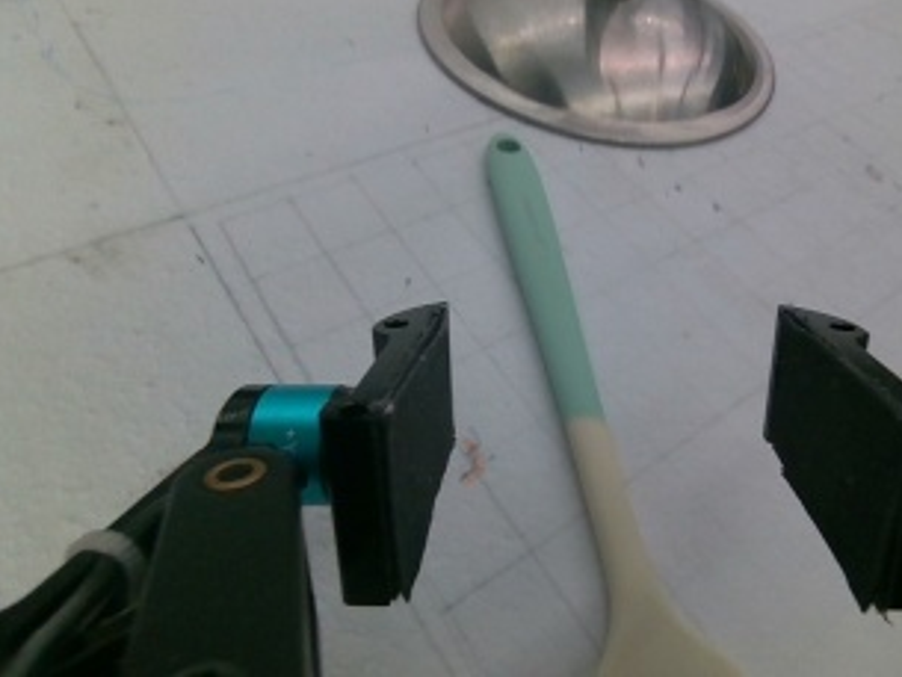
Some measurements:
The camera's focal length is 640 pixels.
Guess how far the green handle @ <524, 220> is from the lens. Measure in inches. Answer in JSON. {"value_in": 7.5}
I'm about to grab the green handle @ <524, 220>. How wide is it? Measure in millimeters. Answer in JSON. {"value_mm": 14}
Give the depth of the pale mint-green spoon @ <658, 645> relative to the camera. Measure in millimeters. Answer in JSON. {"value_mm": 127}
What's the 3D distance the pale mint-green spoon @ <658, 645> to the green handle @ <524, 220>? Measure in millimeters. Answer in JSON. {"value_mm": 118}
